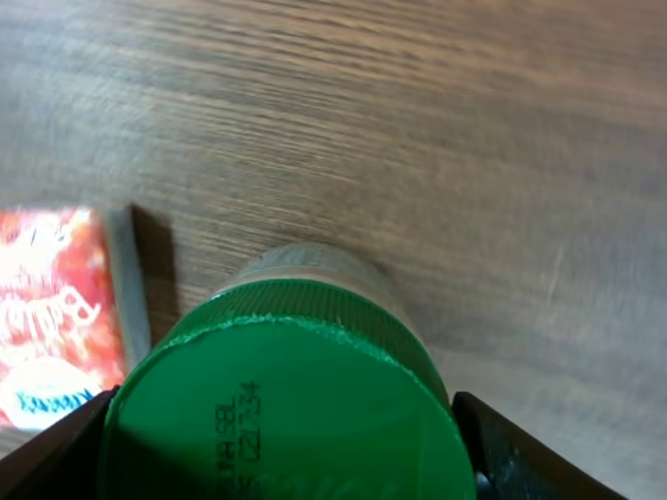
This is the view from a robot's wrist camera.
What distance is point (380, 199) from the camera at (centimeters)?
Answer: Around 15.1 cm
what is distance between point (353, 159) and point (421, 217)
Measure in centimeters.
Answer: Around 2.9 cm
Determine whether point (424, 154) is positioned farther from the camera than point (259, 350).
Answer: Yes
